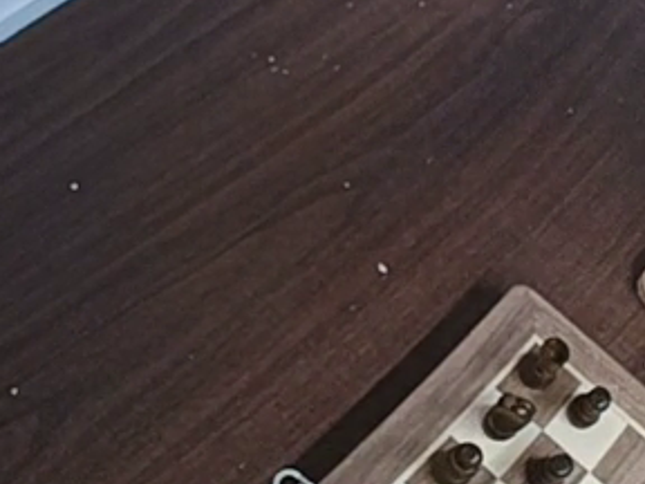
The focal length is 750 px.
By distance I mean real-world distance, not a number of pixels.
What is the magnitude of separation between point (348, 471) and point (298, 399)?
5.1 cm

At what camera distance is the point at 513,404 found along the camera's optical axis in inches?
11.83

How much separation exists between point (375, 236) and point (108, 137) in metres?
0.167

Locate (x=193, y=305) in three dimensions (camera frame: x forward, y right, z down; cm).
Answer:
(38.2, -6.6, 3.3)

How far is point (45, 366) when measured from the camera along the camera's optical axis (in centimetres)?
36.5

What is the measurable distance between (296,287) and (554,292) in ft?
0.447

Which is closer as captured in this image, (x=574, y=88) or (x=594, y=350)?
(x=594, y=350)

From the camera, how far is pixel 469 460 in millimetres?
288

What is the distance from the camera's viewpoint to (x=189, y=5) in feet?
1.570

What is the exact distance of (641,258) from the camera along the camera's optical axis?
1.303 ft

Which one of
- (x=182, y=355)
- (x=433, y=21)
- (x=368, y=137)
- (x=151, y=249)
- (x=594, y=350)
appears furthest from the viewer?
(x=433, y=21)

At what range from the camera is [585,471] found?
1.052ft

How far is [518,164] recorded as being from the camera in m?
0.424

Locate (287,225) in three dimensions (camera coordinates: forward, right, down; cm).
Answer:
(40.4, -1.9, -0.9)

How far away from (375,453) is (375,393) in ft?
0.137

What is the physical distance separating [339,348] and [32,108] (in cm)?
24.0

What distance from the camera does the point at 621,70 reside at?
0.459 meters

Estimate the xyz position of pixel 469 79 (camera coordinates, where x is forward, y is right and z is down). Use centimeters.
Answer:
(45.2, 9.1, -9.9)

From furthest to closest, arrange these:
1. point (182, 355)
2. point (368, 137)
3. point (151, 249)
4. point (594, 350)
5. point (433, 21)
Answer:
point (433, 21)
point (368, 137)
point (151, 249)
point (182, 355)
point (594, 350)

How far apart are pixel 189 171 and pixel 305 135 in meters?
0.070

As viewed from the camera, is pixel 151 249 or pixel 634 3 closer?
pixel 151 249

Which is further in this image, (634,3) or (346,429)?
(634,3)

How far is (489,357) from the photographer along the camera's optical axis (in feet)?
1.136
